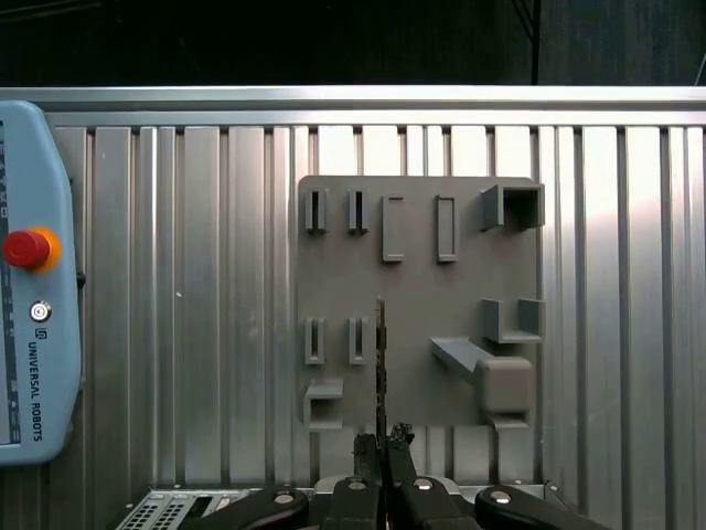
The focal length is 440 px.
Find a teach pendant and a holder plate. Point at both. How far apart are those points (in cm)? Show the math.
Teach pendant: pixel (34, 277), depth ≈ 34.6 cm
Holder plate: pixel (419, 221), depth ≈ 38.0 cm
Offset across the image ≈ 31.6 cm
Depth offset = 38.0 - 34.6 = 3.4 cm
Straight-line distance = sqrt(offset across the image^2 + depth offset^2) = sqrt(31.6^2 + 3.4^2) = 31.8 cm
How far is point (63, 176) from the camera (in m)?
0.351
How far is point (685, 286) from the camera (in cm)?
38.8
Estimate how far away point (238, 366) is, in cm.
38.3
